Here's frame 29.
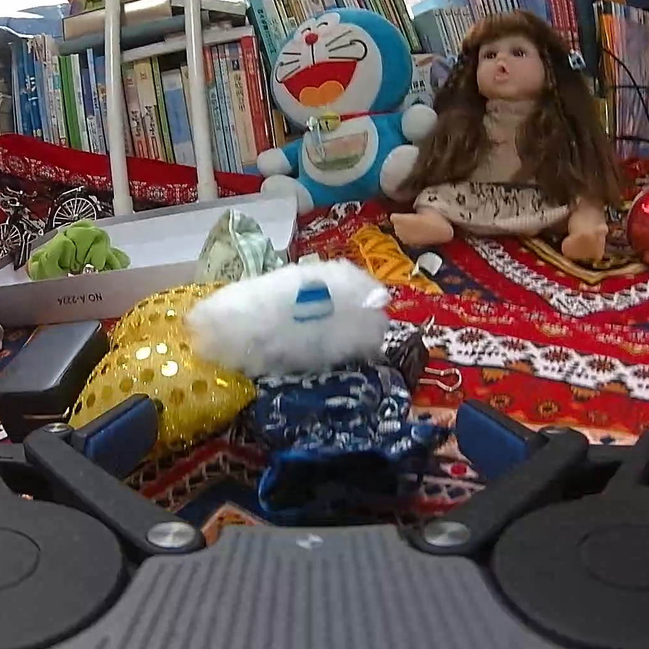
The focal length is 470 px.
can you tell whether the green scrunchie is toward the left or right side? left
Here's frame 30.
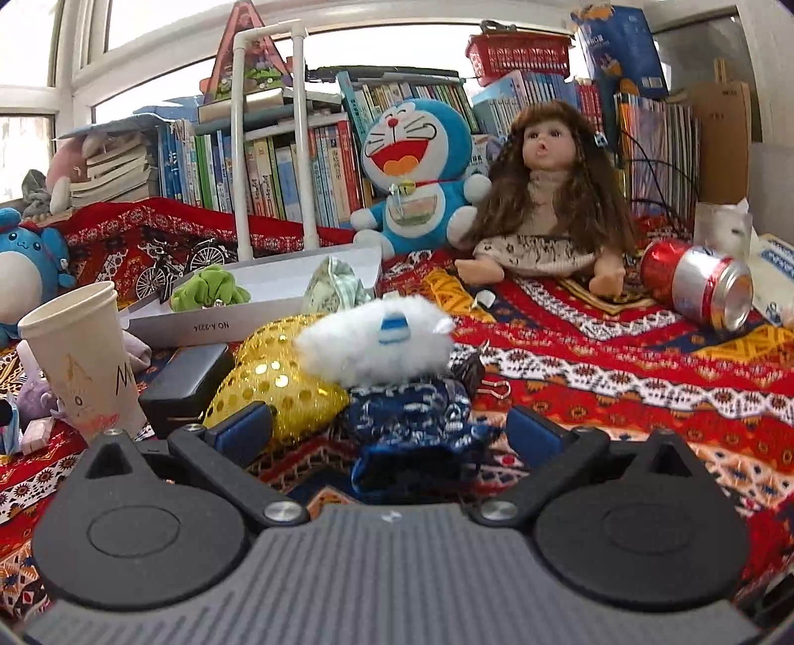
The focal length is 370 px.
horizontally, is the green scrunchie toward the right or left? left
